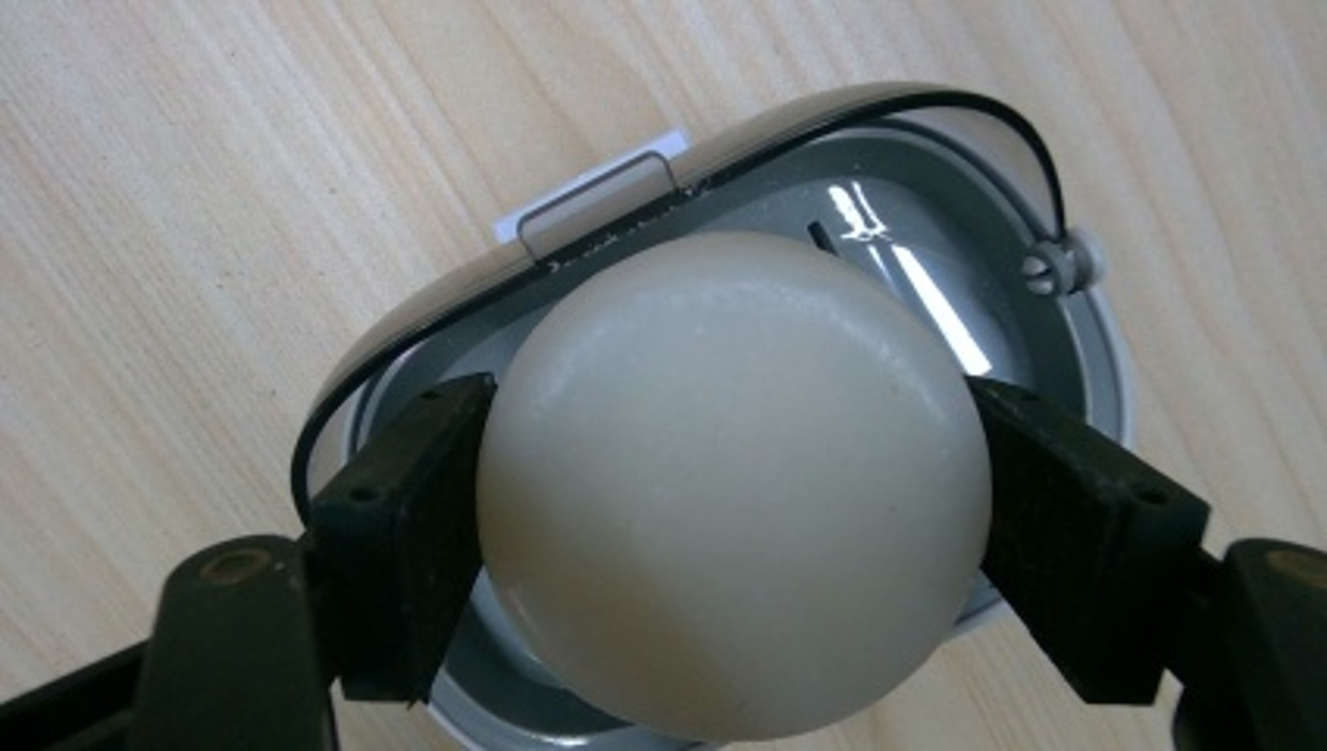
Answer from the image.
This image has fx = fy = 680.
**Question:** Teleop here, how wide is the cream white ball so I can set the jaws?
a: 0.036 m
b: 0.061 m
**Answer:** b

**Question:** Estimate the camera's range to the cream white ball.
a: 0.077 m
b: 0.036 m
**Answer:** a

